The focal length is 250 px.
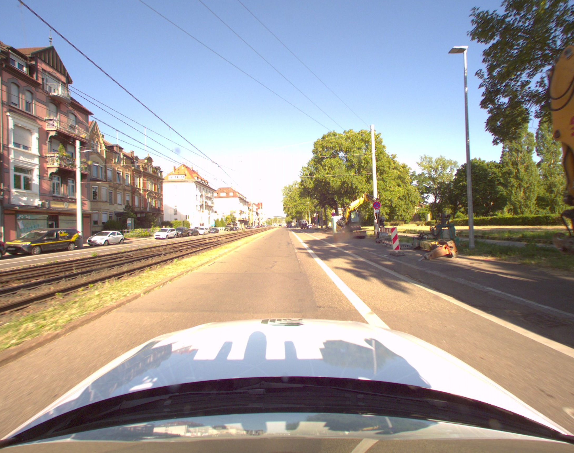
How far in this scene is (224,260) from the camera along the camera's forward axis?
11.2m

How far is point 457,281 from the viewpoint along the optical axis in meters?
6.67

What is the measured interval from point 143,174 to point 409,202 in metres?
52.2

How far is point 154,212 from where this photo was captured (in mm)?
51852

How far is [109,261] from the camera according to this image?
37.9 ft

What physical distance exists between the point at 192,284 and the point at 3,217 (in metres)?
23.9

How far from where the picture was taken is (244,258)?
11892 millimetres

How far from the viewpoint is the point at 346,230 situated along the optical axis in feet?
77.2

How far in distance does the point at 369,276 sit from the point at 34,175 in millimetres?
29742

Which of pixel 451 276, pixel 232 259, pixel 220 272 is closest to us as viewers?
pixel 451 276

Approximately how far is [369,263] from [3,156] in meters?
28.6

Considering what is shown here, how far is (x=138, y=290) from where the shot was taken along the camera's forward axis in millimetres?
5656

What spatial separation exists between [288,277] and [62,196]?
2918 cm

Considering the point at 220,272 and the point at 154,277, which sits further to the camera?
the point at 220,272

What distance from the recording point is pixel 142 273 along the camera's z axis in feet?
27.6

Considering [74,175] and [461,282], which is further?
[74,175]

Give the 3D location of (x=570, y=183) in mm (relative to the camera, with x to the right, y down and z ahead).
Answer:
(5506, -817, 5095)

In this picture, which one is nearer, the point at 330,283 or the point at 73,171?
the point at 330,283

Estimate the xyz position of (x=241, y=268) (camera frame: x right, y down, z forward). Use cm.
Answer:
(-160, 149, 900)

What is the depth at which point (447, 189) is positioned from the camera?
7751 centimetres

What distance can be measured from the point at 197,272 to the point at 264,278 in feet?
8.57

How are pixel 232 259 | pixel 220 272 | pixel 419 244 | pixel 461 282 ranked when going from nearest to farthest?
pixel 461 282 < pixel 220 272 < pixel 232 259 < pixel 419 244

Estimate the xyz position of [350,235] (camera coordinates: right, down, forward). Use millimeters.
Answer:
(5576, 747, 22331)
